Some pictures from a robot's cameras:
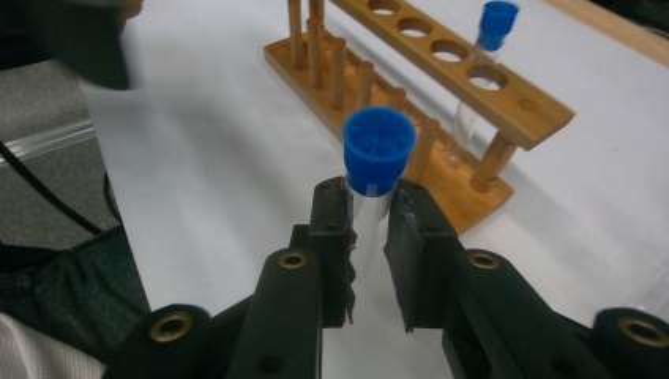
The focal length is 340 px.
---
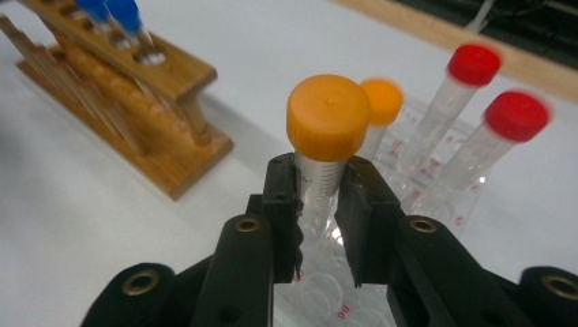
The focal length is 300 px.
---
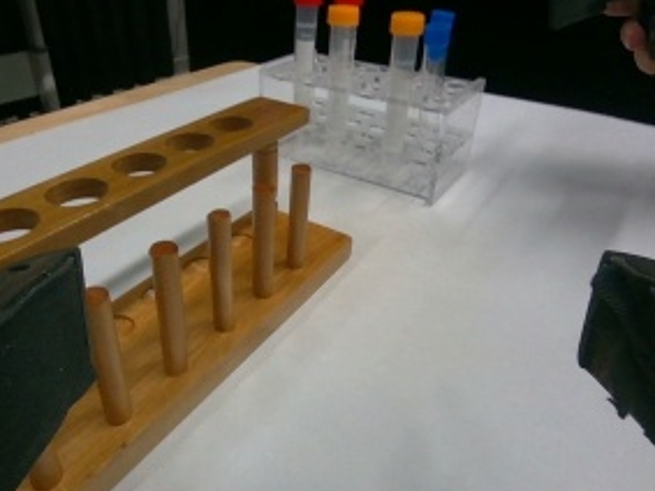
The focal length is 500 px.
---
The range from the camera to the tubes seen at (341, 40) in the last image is 354 mm.
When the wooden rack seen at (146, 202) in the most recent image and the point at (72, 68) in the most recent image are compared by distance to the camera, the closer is the wooden rack seen at (146, 202) in the most recent image.
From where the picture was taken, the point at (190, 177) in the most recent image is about 205 mm away.
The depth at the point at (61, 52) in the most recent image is 2118 mm.
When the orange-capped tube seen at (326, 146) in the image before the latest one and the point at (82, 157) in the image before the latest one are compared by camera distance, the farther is the point at (82, 157) in the image before the latest one.
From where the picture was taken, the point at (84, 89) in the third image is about 2270 mm away.
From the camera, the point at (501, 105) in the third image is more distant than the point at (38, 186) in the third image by 400 mm.
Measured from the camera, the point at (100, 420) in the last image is 176 mm away.
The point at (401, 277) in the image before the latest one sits 71 mm from the camera.
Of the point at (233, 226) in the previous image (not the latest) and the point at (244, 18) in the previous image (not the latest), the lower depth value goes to the point at (233, 226) in the previous image (not the latest).
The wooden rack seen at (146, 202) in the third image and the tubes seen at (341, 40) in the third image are 224 mm apart.
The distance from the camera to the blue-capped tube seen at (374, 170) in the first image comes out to 71 mm.
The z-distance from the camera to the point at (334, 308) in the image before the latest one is 127 mm.
